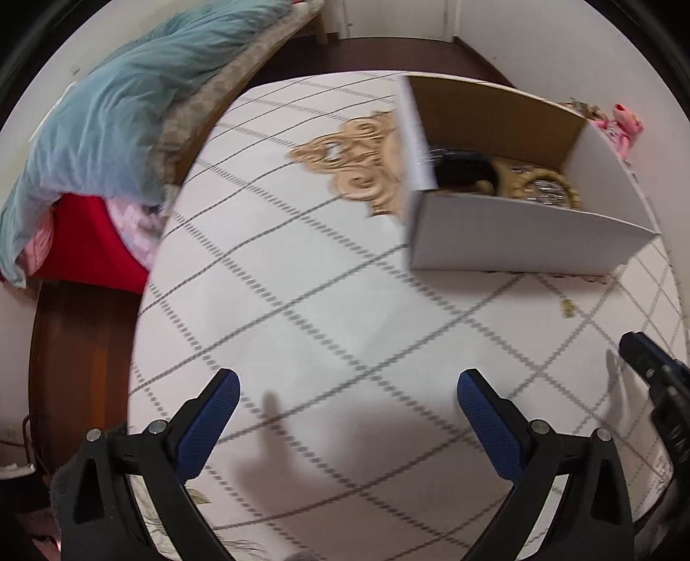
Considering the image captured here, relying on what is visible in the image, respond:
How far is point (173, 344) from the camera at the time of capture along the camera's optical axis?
15.2cm

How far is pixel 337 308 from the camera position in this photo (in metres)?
0.15

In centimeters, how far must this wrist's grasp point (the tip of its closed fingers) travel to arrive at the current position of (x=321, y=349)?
1.9

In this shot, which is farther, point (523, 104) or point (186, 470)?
point (523, 104)

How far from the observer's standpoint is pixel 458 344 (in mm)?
137

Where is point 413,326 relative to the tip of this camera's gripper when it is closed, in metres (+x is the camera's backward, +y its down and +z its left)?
(-0.012, -0.016, -0.037)

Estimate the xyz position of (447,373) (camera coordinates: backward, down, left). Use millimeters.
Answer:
(-132, 44, -54)

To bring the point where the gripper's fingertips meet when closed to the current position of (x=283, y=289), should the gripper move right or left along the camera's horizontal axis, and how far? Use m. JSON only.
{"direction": "left", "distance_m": 0.039}

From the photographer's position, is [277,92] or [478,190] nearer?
[478,190]

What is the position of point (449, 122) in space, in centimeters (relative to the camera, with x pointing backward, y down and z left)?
(-16.1, -13.1, -7.8)

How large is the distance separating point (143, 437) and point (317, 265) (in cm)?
13.2

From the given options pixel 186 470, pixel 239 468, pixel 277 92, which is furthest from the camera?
pixel 277 92

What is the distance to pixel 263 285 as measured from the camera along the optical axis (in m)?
0.16

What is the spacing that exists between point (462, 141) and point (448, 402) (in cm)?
19.3

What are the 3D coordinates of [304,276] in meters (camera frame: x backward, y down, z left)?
(-0.160, -0.010, 0.026)

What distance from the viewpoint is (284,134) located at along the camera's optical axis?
21.6 centimetres

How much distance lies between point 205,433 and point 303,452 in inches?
2.61

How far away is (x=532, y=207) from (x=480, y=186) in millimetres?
98

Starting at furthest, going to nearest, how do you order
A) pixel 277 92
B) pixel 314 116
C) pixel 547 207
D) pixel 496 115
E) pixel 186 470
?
pixel 277 92
pixel 314 116
pixel 496 115
pixel 547 207
pixel 186 470

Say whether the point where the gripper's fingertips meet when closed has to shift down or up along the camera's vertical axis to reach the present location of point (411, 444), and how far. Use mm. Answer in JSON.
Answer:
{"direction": "down", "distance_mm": 45}

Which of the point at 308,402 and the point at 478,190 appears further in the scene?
the point at 478,190

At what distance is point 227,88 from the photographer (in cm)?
37.4

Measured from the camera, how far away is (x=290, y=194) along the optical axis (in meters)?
0.18

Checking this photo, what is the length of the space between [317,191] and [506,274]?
0.14m

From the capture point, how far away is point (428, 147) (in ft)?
0.60

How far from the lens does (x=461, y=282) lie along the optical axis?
0.489ft

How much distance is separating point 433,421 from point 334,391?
56 mm
